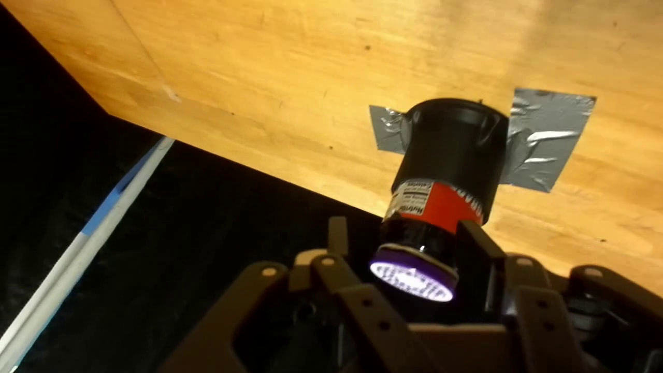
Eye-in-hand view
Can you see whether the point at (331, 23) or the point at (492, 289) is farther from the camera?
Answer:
point at (331, 23)
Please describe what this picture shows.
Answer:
A robotic gripper is positioned around a dark, lidded container with a red label, which sits in a black holder beside strips of silver tape on a wooden surface.
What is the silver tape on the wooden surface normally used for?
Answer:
It is normally used to fasten, seal or repair things.
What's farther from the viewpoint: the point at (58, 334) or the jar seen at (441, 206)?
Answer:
point at (58, 334)
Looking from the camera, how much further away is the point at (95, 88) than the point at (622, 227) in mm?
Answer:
258
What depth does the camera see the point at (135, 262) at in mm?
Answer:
817
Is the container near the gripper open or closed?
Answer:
Closed with a lid.
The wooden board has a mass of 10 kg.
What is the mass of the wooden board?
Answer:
10 kg
